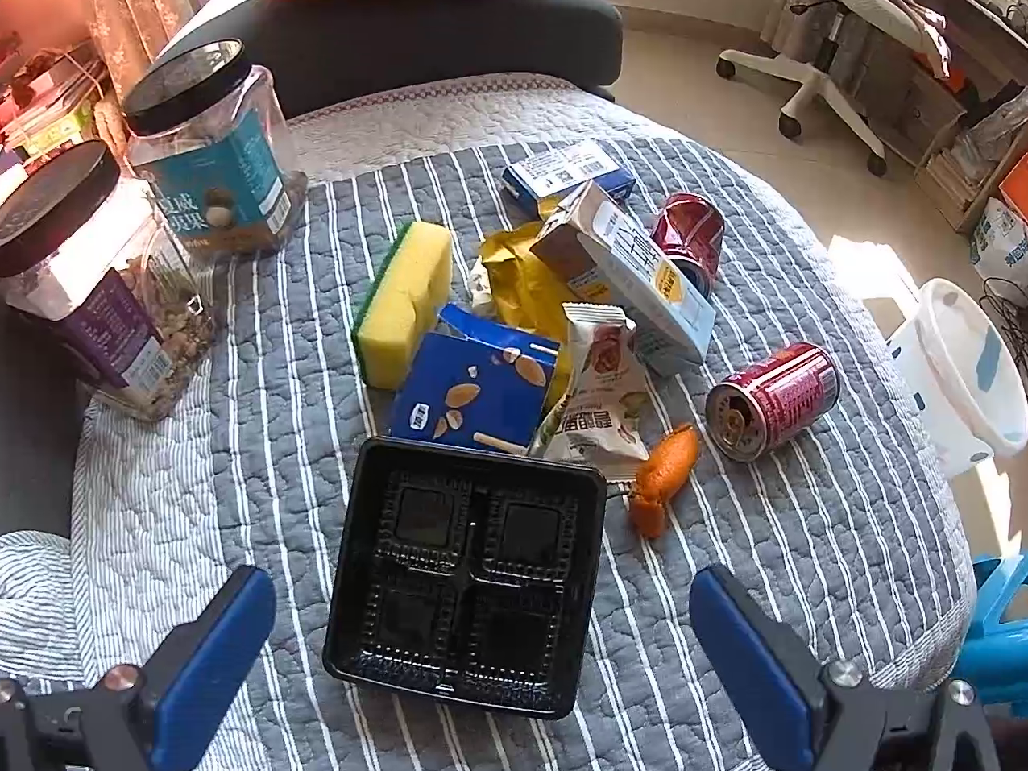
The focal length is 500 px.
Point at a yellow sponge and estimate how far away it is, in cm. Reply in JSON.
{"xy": [410, 289], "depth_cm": 25.3}
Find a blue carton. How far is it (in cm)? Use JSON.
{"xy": [477, 384], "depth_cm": 25.1}
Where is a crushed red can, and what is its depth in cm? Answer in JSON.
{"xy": [764, 406], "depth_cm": 23.8}
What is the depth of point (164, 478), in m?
0.27
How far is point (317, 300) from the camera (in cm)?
31.9
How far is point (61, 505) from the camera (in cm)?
23.7
